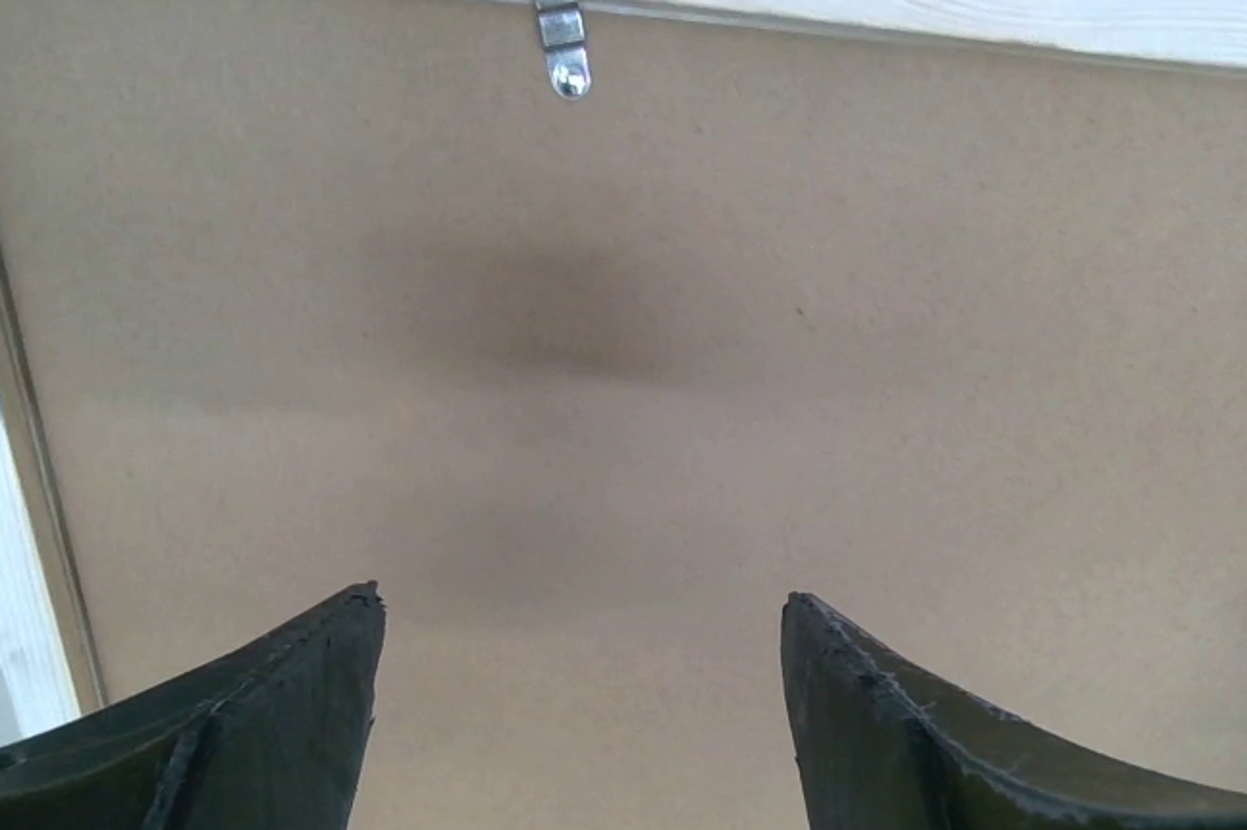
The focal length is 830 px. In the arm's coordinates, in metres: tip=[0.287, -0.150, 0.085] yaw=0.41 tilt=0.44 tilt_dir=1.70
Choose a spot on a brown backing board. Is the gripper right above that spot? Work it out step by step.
Brown backing board: pixel (924, 332)
Where the gripper would land: (559, 458)
Offset right in the picture ≈ 0.092 m
Offset up in the picture ≈ 0.031 m
Picture right, in the arm's axes = (cos(yaw), sin(yaw)) = (cos(0.41), sin(0.41)) = (0.917, 0.399)
Picture up, in the arm's axes = (-sin(yaw), cos(yaw)) = (-0.399, 0.917)
Move = offset right · picture right + offset up · picture up = 0.092 · (0.917, 0.399) + 0.031 · (-0.399, 0.917) = (0.072, 0.065) m
New position = tip + move = (0.287, -0.150) + (0.072, 0.065) = (0.359, -0.085) m
Length of the move = √(0.072² + 0.065²) = 0.097 m
Lined up (within 0.02 m)? 0.097 ≥ 0.02, so no
